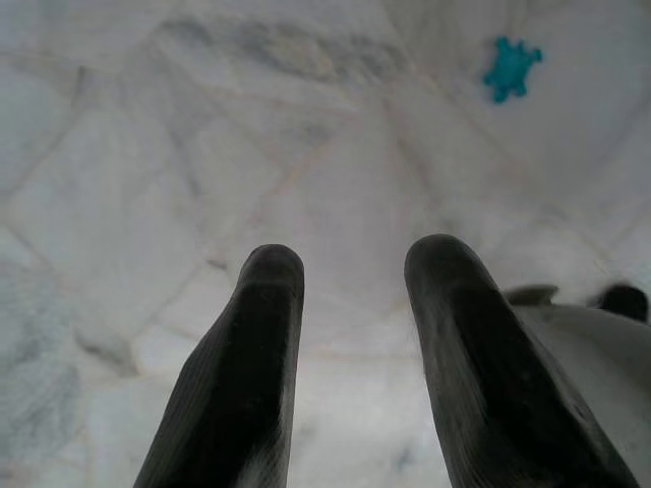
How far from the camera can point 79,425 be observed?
671 mm

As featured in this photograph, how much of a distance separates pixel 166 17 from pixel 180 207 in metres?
0.299

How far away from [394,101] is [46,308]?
0.643 m

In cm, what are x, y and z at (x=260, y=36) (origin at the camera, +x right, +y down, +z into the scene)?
(-10.1, -32.0, 62.9)

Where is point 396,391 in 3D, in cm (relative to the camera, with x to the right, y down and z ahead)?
(10.3, 22.0, 62.8)

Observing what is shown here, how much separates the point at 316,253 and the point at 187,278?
206 mm

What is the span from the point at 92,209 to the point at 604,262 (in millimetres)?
785

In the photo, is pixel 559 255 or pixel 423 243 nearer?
pixel 423 243

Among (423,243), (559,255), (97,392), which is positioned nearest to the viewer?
(423,243)

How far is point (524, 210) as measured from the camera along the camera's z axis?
604 millimetres

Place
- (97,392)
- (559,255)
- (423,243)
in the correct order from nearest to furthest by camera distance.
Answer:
(423,243) → (559,255) → (97,392)

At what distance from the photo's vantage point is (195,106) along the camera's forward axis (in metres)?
0.642

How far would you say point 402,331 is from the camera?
62.2 centimetres

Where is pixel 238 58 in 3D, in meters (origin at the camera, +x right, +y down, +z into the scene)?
(-0.136, -0.287, 0.633)

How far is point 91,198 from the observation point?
66.4 centimetres

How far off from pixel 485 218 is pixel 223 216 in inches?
15.49

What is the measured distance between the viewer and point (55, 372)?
67.5cm

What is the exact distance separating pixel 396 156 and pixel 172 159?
0.345 meters

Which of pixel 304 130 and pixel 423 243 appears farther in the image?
pixel 304 130

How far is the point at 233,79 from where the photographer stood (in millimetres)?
635

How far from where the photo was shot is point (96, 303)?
667 millimetres

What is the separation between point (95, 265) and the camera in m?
0.665

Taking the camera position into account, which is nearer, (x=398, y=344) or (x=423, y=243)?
(x=423, y=243)
